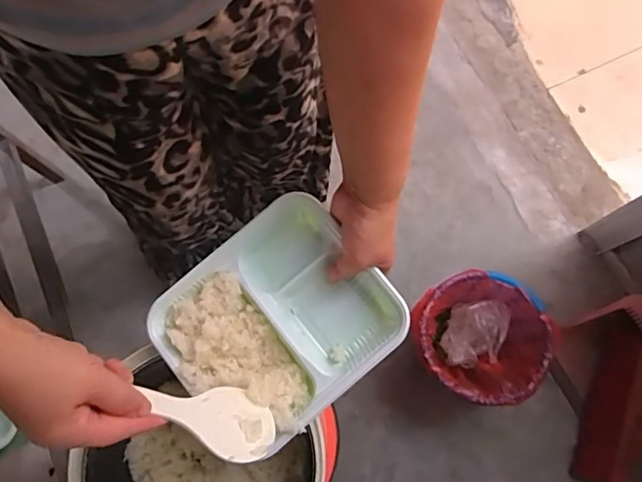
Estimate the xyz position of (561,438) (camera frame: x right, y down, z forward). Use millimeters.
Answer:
(543, 445, 1139)

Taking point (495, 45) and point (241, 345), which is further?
point (495, 45)

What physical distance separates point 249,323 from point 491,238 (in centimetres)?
91.8

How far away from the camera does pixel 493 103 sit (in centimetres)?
142.7

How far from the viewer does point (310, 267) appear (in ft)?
1.743

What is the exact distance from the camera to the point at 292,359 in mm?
506

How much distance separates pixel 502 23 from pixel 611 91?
0.378 meters

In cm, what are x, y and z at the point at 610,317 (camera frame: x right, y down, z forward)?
(66.0, 17.5, 115.0)

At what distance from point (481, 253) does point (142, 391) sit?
1017 mm

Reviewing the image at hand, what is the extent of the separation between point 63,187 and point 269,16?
1.090 meters

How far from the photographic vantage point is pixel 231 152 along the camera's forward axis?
800 mm

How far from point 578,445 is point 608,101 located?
0.958 meters

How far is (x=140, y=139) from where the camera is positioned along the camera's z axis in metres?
0.569

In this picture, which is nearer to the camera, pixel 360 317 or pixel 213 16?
pixel 213 16

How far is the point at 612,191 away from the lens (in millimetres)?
1360

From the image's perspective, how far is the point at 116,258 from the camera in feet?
4.392

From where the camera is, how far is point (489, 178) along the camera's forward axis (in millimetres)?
1328

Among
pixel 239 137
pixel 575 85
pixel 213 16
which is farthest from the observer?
pixel 575 85

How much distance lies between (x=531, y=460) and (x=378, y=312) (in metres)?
0.849

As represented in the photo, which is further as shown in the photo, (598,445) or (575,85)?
(575,85)

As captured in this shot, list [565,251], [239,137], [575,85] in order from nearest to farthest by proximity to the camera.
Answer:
[239,137]
[565,251]
[575,85]

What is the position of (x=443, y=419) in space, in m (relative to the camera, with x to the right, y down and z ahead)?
(0.281, 0.409, 1.161)

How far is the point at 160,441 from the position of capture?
0.615 m
